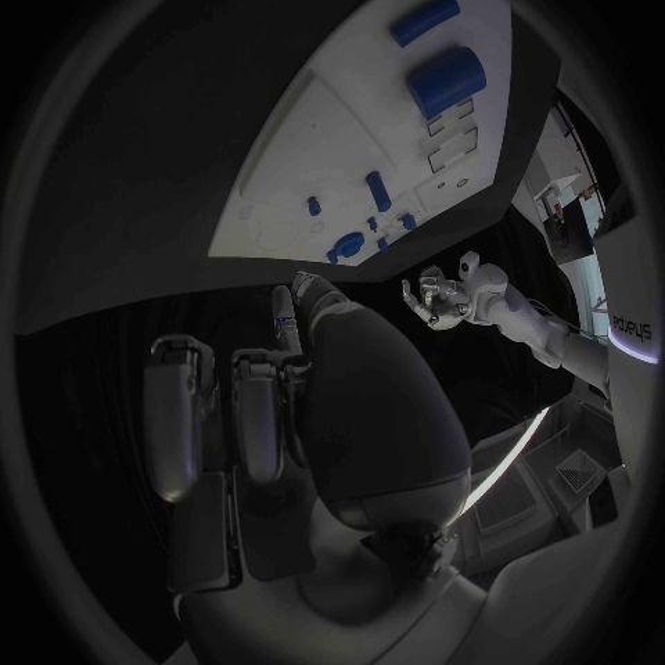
The distance between the camera and the spot at (287,140) comes out to 11.5 centimetres.
Between the spot at (293,247) and the spot at (376,144), the more distant from the lens is the spot at (293,247).
Measured from the camera, the farther of the spot at (280,268) and the spot at (342,198) is the spot at (280,268).
The scene depth at the spot at (320,241) is 31.7 centimetres.
The segment joining the spot at (280,268) and the spot at (320,241) has a length of 9.6 centimetres.
